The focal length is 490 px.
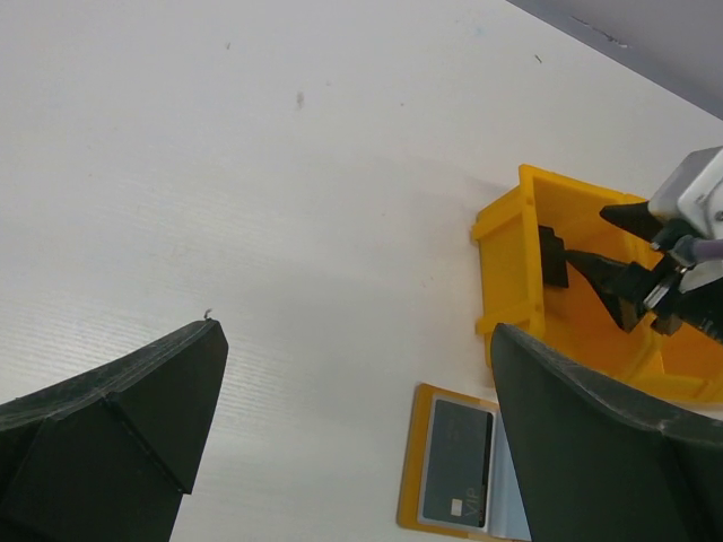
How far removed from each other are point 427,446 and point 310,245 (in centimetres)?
17.7

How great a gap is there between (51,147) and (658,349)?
480 millimetres

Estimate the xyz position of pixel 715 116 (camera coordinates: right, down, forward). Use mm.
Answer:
(519, -226, 702)

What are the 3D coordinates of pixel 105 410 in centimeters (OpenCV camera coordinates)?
(-4.4, 2.4, 8.5)

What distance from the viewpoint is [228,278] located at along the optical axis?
13.88 inches

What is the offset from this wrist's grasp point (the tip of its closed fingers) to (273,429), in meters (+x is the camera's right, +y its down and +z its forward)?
(-0.057, 0.089, 0.181)

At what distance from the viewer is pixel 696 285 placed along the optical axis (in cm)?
27.7

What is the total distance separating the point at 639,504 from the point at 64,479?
0.083 m

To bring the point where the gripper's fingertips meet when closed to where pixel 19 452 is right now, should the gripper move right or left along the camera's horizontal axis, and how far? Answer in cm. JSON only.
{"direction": "left", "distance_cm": 4.4}

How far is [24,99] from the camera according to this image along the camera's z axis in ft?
1.111

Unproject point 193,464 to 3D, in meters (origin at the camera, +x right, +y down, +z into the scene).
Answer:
(-0.043, 0.050, 0.125)

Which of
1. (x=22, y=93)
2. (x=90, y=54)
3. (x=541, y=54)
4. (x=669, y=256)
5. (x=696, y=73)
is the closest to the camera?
(x=669, y=256)

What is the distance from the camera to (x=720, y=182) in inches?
9.07

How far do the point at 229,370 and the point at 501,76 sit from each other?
43.1 cm

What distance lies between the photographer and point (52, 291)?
30.7 centimetres

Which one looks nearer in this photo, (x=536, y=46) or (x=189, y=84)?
(x=189, y=84)

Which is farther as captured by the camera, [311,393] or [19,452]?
[311,393]

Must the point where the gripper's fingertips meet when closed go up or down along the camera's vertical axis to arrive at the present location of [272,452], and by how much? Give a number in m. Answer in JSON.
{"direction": "down", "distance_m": 0.102}

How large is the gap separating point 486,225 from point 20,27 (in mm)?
387

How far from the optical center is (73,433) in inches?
3.02

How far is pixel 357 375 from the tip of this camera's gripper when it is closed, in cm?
22.4

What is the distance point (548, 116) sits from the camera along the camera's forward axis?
0.552 m

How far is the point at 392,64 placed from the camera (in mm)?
484

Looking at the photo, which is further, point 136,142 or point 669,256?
point 136,142

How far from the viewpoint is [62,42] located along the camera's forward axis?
36.2 centimetres

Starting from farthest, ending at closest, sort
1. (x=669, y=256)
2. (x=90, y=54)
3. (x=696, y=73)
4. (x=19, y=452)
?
(x=696, y=73), (x=90, y=54), (x=669, y=256), (x=19, y=452)

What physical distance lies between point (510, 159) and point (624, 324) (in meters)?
0.216
